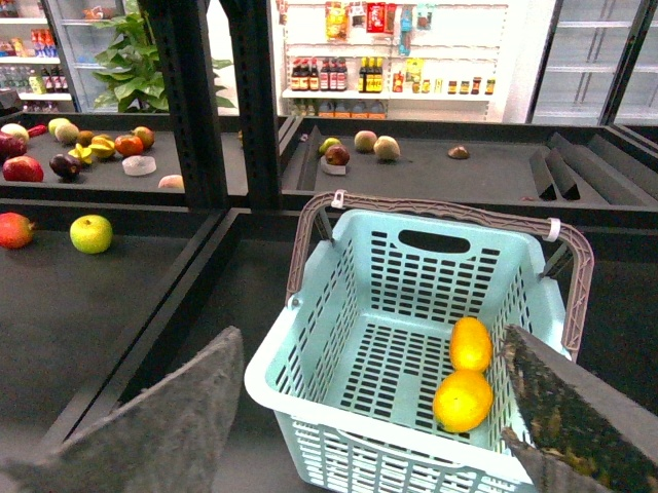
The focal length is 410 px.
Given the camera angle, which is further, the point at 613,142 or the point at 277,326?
the point at 613,142

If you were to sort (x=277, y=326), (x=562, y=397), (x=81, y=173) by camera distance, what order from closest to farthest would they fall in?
(x=562, y=397), (x=277, y=326), (x=81, y=173)

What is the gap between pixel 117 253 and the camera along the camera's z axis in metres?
0.893

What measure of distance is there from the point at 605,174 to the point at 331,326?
1063mm

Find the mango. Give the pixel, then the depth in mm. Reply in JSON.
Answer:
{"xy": [463, 401], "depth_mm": 508}

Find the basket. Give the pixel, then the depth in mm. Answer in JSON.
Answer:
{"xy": [309, 338], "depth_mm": 485}

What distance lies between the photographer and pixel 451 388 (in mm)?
523

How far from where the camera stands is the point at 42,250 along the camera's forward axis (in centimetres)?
89.9

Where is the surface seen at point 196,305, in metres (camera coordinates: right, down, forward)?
(-0.229, 0.093, 0.713)

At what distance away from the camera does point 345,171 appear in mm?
1328

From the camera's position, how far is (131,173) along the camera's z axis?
1293mm

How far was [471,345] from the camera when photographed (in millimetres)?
575

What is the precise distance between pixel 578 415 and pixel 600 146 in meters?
1.683

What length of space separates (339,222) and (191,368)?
530 mm

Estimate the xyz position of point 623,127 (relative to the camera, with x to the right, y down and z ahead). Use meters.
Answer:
(1.031, -0.434, 1.420)

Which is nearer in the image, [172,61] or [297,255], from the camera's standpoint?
[297,255]

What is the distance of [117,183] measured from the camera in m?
1.237

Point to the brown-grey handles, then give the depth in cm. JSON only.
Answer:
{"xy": [442, 213], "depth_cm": 40.0}

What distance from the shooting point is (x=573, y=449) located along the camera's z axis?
0.079m

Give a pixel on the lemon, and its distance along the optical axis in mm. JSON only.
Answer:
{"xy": [471, 342], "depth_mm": 579}

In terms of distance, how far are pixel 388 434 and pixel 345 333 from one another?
0.322 meters
